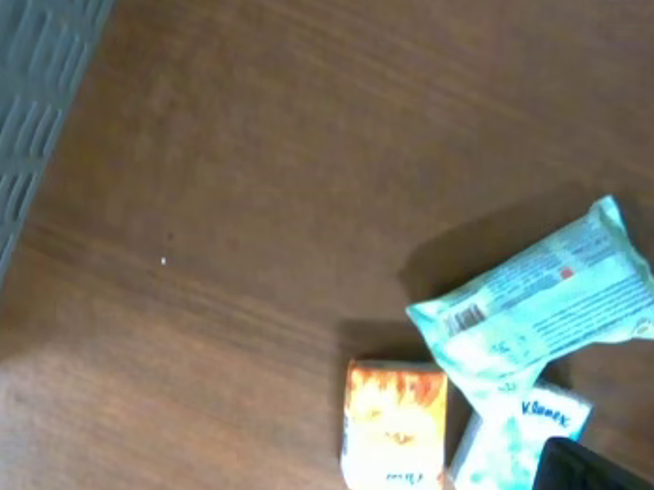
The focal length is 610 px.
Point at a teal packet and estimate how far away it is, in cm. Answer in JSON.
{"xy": [572, 295], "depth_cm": 32.0}
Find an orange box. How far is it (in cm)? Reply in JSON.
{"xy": [393, 444], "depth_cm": 34.7}
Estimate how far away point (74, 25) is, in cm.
30.6
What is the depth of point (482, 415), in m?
0.337
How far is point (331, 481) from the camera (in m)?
0.378
